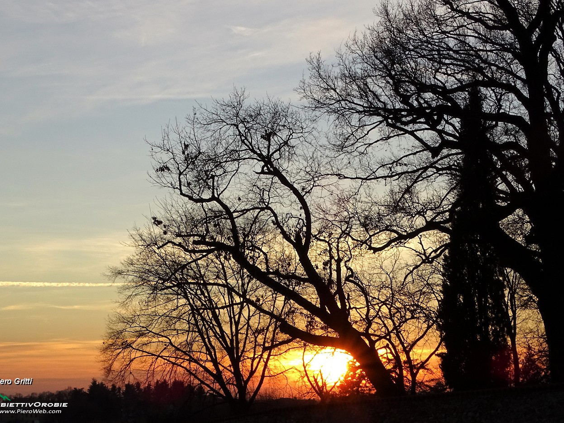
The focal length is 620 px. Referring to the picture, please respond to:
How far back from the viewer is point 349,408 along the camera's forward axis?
15.0 meters

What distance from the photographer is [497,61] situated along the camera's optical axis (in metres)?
16.4

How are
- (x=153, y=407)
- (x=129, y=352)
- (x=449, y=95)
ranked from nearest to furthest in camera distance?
(x=449, y=95) → (x=129, y=352) → (x=153, y=407)

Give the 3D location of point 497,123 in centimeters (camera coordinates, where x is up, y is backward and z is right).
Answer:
(228, -1617, 561)

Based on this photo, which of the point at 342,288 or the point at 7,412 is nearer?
the point at 342,288

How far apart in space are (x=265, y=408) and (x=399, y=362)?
7.22 metres

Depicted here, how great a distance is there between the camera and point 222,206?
17634 mm

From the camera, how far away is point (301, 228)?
17.7 m

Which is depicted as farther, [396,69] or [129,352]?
[129,352]

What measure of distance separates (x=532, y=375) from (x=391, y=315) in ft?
38.9

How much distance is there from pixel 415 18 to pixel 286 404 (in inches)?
583

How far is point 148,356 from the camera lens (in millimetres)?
25644

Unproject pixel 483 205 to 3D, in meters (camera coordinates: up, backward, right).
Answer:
(0.14, -14.91, 4.85)

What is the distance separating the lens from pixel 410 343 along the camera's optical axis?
80.7 ft

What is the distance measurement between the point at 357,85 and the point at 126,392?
3293 centimetres

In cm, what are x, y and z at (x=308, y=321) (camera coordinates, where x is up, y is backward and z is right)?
(-331, -1856, 81)

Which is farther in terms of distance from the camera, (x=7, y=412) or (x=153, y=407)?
(x=153, y=407)

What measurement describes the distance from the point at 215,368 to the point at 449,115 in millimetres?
16733

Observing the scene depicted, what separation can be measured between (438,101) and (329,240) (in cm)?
513

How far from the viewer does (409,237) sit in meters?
16.1

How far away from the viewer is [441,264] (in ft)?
79.9

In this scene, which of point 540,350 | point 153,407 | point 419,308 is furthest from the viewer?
point 153,407

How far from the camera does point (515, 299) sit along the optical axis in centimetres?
3198
